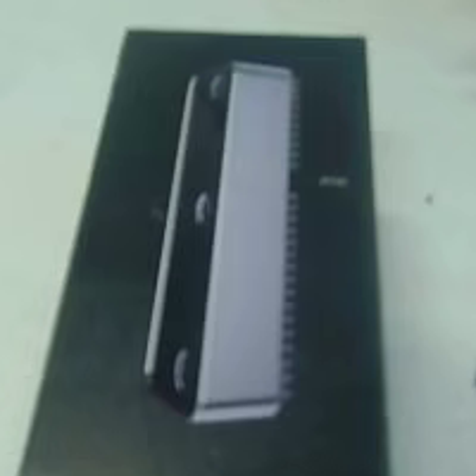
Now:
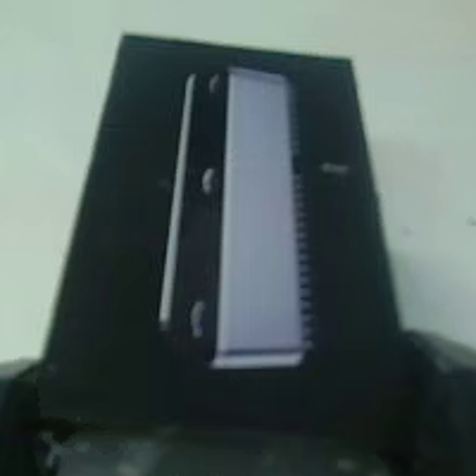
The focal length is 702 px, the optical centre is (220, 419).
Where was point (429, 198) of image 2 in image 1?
[383, 173]
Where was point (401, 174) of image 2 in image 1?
hidden
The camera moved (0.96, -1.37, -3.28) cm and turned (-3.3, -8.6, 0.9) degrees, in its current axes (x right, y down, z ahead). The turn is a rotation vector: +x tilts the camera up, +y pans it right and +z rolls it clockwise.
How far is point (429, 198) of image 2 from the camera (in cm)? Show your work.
In image 1: (383, 173)
Lens distortion: small
Corrected for the turn = (383, 173) rotated by (3.3, 8.6, -0.9) degrees = (500, 110)
Shift in y = 110 - 198 = -88 px
Pixels from centre = 110 - 419 = -309 px
Depth = (focal length * move down - pixels from centre * move ahead) / shift = (702 * (-1.37) - (-309) * (-3.28)) / (-88) = (-961.74 - 1013.52) / (-88) = -1975.26 / (-88) = 22.4 cm
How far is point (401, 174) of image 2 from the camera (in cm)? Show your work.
In image 1: hidden, so can't triangulate
Depth by eye ~ 22.8 cm
